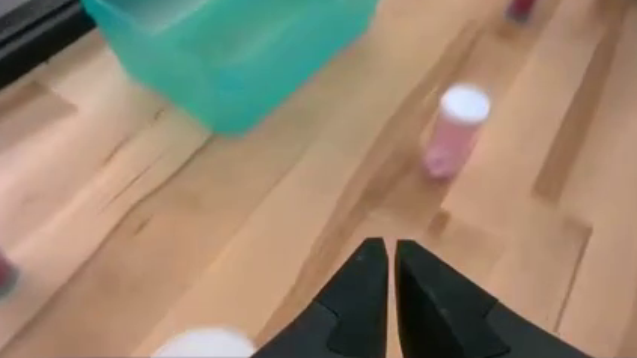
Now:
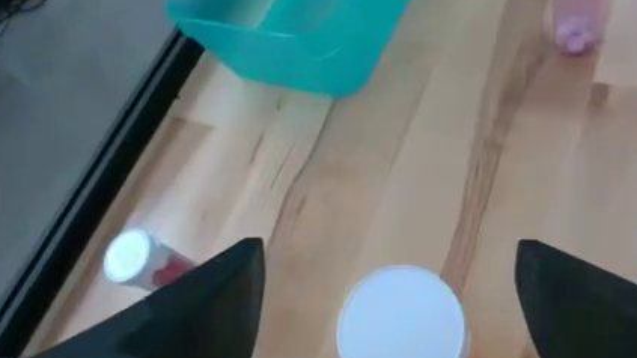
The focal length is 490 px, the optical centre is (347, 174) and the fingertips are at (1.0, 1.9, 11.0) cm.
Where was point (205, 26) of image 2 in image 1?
[106, 10]
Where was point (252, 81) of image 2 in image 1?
[137, 81]
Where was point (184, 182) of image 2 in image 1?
[19, 155]
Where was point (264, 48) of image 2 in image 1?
[161, 57]
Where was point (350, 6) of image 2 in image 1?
[261, 60]
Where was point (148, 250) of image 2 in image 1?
out of view
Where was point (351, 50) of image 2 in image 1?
[248, 97]
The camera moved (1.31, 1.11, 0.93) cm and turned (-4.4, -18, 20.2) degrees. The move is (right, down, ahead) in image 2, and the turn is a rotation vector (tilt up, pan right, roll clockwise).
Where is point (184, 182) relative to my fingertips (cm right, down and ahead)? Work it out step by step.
Match in image 1: (19, 155)
Lens distortion: small, but the shift is too small to rely on once the turn is undone
Depth ~ 31.7 cm
Right of the camera = (x - centre x) * depth / focal length = (184 - 347) * 31.7 / 490 = -10.5 cm
Down from the camera = (y - centre y) * depth / focal length = (182 - 174) * 31.7 / 490 = 0.5 cm
Offset = (right, down, depth) - fingertips = (-10.5, 0.5, 31.7) - (1.0, 1.9, 11.0) = (-11.5, -1.4, 20.7) cm
Between the fingers? no
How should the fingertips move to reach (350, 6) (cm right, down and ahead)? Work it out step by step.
Match in image 1: (261, 60)
Lens distortion: small
With the camera's turn undone = (261, 60) rotated by (4.4, 18, -20.2) degrees = (372, 33)
Disparity in y = 33 - 6 = 27 px
Pixels from centre = 33 - 174 = -141 px
Depth = (focal length * move down - pixels from centre * move ahead) / disparity = (490 * 1.11 - (-141) * 0.93) / 27 = (543.9 - (-131.13)) / 27 = 675.03 / 27 = 25.0 cm
Right of the camera = (x - centre x) * depth / focal length = (350 - 347) * 25.0 / 490 = 0.2 cm
Down from the camera = (y - centre y) * depth / focal length = (6 - 174) * 25.0 / 490 = -8.6 cm
Offset = (right, down, depth) - fingertips = (0.2, -8.6, 25.0) - (1.0, 1.9, 11.0) = (-0.8, -10.5, 14.0) cm
Between the fingers? no
